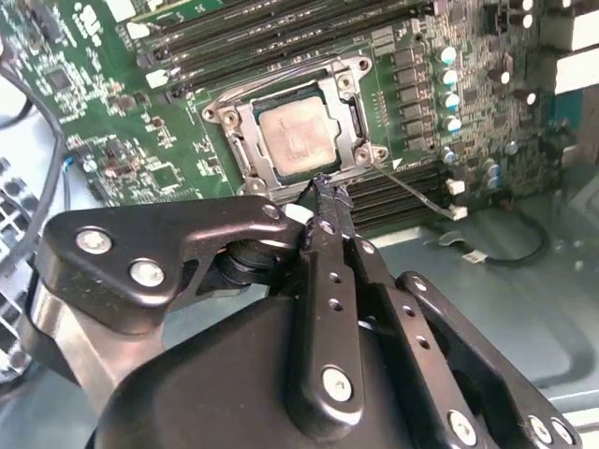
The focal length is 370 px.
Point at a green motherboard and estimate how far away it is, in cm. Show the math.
Location: (182, 98)
Edge pixels: (56, 113), (546, 113)
Apparent size = 546 - 56 = 490 px
True size ≈ 29.7 cm
Depth = focal length · true size / apparent size = 370 · 29.7 / 490 = 22.4 cm
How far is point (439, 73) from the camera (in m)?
0.211
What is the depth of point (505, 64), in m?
0.207
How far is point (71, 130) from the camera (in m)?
0.227
